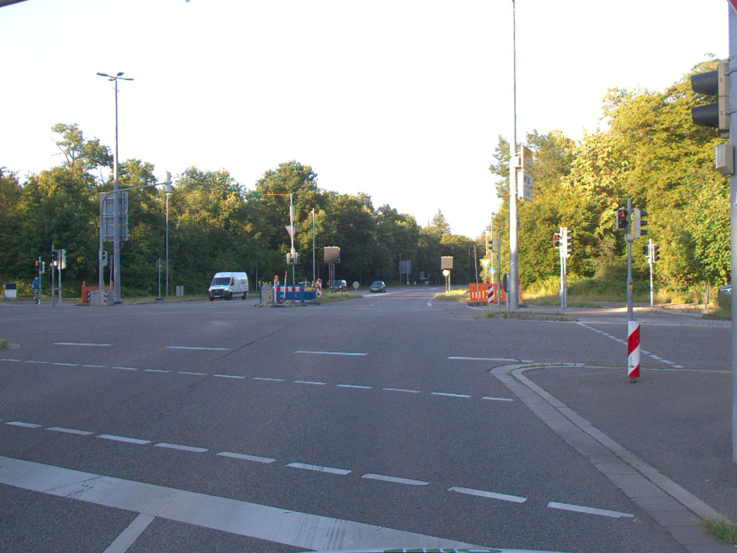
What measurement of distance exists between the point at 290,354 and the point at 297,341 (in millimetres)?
2326

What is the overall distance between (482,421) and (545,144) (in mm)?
72666

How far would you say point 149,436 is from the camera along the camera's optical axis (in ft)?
23.2

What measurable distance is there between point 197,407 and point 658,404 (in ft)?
17.3

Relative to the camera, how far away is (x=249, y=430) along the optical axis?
24.0 feet

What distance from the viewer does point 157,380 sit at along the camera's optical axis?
10.7m

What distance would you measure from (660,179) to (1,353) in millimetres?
44950

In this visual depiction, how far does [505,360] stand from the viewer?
496 inches

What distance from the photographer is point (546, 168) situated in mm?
76804

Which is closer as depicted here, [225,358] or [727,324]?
[225,358]

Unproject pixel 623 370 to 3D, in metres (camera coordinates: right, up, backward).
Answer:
(3.92, -1.37, -11.27)

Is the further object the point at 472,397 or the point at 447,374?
the point at 447,374

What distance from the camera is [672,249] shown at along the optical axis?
45.3 meters

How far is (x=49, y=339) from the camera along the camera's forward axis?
18036mm

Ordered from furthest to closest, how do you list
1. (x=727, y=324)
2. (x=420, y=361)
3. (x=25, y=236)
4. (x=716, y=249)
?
(x=25, y=236) > (x=716, y=249) > (x=727, y=324) > (x=420, y=361)

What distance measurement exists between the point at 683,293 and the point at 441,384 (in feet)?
122

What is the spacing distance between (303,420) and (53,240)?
212 feet

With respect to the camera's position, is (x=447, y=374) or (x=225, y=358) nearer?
(x=447, y=374)

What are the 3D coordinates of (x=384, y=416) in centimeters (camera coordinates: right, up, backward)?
(18, -143, -794)

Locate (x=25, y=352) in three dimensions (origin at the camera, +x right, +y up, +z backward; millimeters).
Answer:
(-6855, -1454, -15230)

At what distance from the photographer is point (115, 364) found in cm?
1277

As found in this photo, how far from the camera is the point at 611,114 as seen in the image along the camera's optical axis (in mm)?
68321

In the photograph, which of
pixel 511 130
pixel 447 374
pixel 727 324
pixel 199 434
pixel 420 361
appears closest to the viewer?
pixel 199 434
